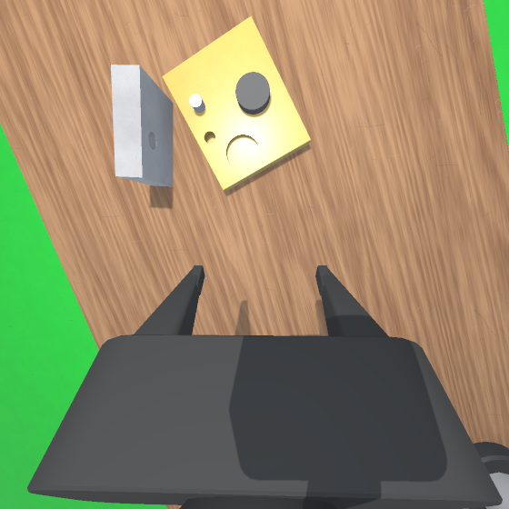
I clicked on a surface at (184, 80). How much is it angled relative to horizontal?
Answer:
0°
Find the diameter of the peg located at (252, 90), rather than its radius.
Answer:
3.4 centimeters
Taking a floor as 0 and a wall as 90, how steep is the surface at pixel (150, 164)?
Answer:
90°
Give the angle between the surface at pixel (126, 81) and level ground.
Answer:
0°
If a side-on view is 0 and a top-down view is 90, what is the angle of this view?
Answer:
80°
